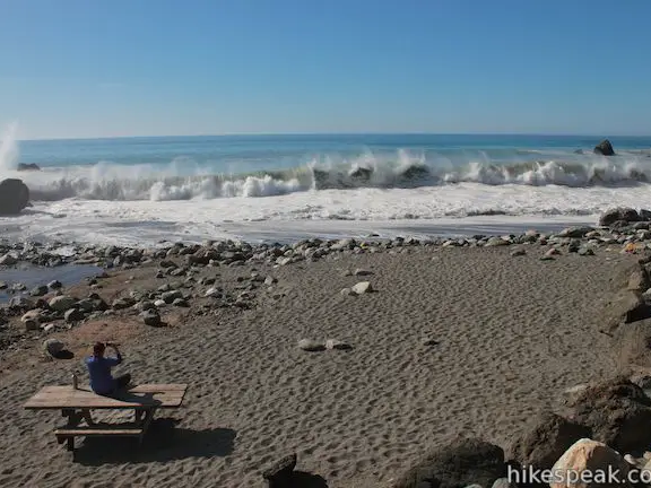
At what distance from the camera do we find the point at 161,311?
11299 mm

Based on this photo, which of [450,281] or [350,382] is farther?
[450,281]

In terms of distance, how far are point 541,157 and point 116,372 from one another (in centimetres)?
4519

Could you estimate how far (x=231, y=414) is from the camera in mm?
6794

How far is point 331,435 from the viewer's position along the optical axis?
614 centimetres

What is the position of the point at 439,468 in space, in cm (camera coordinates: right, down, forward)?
(85, 168, 465)

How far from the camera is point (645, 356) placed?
7219 mm

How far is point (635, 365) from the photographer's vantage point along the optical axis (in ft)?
23.5

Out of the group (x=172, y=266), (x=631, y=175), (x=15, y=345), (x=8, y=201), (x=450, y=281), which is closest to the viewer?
(x=15, y=345)

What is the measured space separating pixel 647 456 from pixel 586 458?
35.7 inches

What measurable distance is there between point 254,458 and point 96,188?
29.4m

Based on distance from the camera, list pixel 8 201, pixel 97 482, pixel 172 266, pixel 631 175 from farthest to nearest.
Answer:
pixel 631 175
pixel 8 201
pixel 172 266
pixel 97 482

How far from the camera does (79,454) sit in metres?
6.00

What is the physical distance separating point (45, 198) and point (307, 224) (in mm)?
16753

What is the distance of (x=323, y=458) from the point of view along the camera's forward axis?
5.70 meters

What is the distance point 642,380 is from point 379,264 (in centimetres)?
835

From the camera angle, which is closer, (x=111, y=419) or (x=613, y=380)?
(x=613, y=380)

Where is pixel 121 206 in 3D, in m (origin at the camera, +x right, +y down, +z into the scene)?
(-9.31, -1.73, 28.10)

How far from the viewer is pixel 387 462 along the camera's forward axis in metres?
5.56

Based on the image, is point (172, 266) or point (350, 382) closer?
point (350, 382)

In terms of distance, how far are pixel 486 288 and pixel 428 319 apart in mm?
2190

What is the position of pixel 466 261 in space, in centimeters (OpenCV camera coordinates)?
(316, 39, 1402)

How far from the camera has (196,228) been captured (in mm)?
21866
